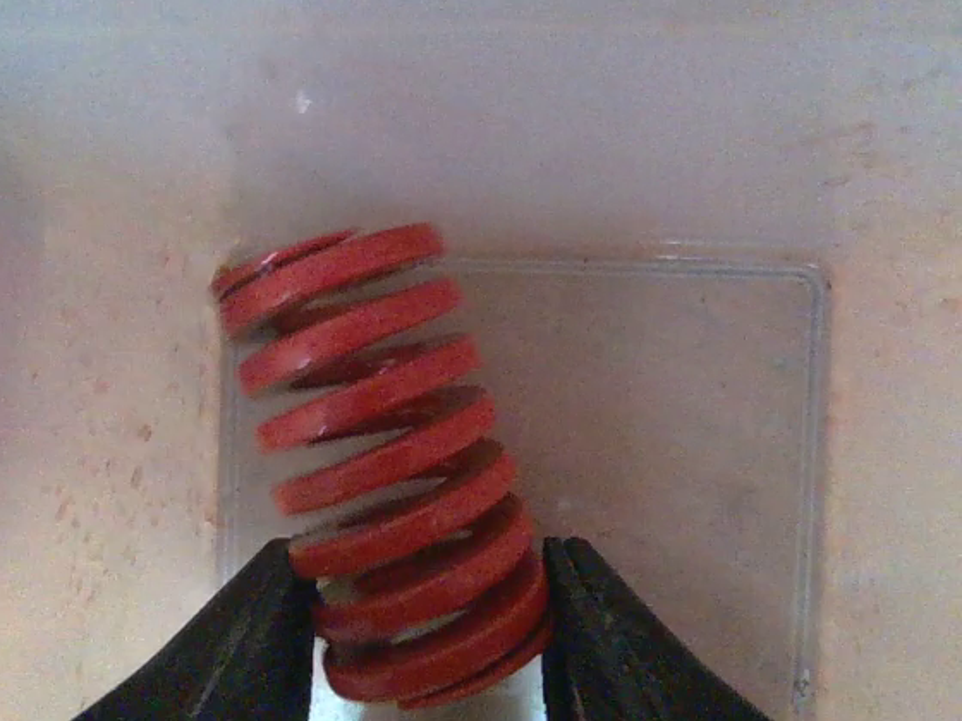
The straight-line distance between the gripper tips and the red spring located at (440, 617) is 19 millimeters.
